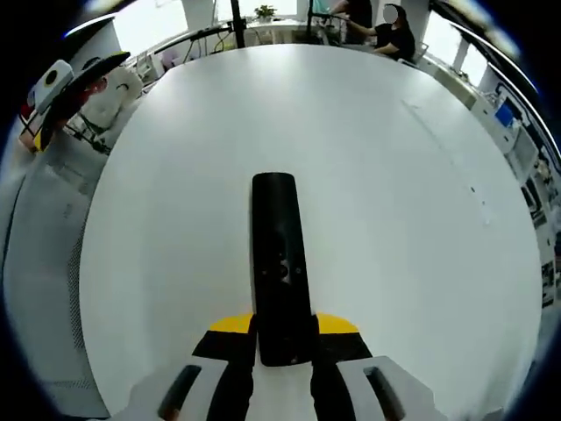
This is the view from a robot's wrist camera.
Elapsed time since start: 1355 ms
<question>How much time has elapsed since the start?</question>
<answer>1355 ms</answer>
<question>Estimate how far from the lens the black remote control at (279,263) is. Reply in plain English.</question>
<answer>The estimated depth of the black remote control at (279,263) from the camera is 12.7 centimeters.</answer>
<question>Out of the surface at (323,117) and the surface at (237,221), which is closer in? Reply in plain English.</question>
<answer>Looking at the surface at (323,117) and the surface at (237,221), what sits nearer the lens is the surface at (237,221).</answer>
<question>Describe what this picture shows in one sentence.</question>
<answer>A wide-angle view from a gripper shows its fingers at a long black object on a white table, with a bright room and people in the background.</answer>
<question>Farther one, the surface at (374,102) or the white table at (394,219)? Reply in plain English.</question>
<answer>Of the surface at (374,102) and the white table at (394,219), the more distant from the viewpoint is the surface at (374,102).</answer>
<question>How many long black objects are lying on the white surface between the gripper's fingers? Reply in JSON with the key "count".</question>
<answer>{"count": 1}</answer>
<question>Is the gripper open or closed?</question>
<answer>Partly closed, around an object</answer>
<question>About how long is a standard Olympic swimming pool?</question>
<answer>An Olympic swimming pool is 50 metres long.</answer>
